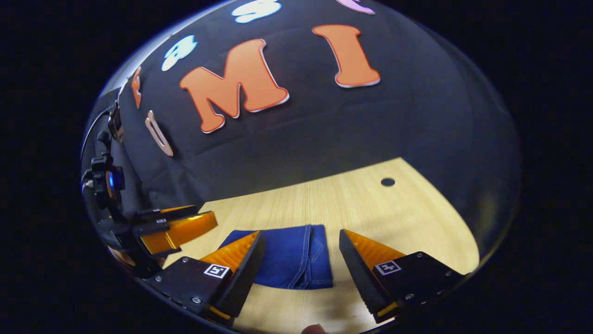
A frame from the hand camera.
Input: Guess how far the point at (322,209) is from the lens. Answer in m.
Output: 0.464 meters
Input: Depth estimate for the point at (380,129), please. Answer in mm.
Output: 481 millimeters
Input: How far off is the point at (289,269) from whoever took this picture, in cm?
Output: 28.3 centimeters
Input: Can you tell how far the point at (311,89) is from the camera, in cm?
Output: 38.7 centimeters
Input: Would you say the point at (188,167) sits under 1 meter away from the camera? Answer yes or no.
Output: yes
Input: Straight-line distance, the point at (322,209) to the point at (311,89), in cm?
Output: 43.0 centimeters
